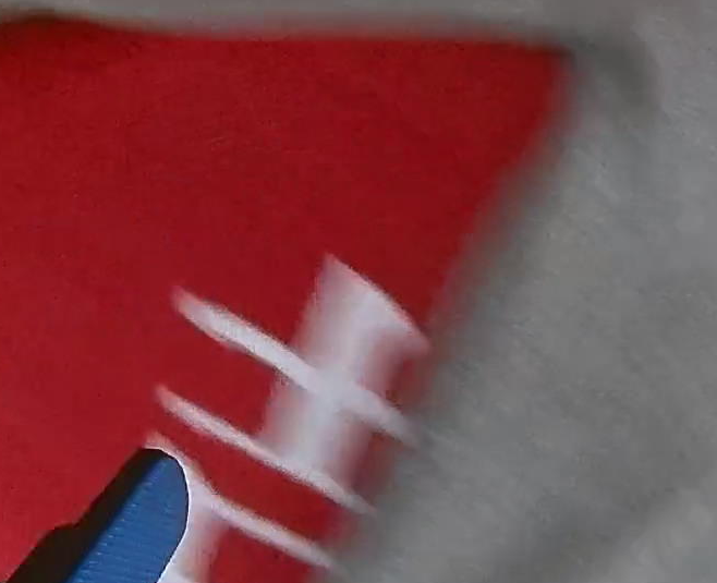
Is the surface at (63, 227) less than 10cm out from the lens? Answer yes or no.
No
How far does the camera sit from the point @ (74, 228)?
17.0cm
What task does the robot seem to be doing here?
It looks like the gripper is handling or approaching a flat item, though the exact task isn't clear.
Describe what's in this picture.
A blurry close-up of a red, fabric-like item with white stripes lying on a grey surface, with a blue and black gripper finger at the lower left.
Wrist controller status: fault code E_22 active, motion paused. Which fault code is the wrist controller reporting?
E_22
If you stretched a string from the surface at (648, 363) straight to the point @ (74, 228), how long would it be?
16.7cm
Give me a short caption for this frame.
Gripper finger over red and white item
